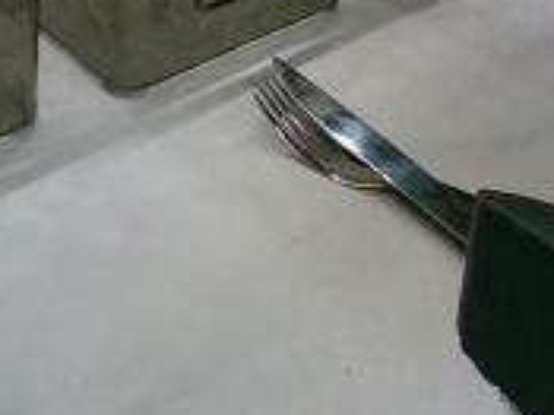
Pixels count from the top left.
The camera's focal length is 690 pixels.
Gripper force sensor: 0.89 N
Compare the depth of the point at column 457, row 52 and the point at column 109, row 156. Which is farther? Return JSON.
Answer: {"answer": "point at column 457, row 52"}
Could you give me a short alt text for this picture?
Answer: Shiny metal cutlery on a pale surface, with a dark object at the right edge and metallic-looking containers at the top left.
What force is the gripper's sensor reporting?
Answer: 0.89 N
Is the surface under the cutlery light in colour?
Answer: Yes, it's whitish grey.
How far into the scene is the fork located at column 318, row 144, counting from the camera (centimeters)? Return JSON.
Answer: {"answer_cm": 27.7}
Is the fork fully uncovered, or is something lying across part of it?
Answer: It is partly covered by a knife lying across it.
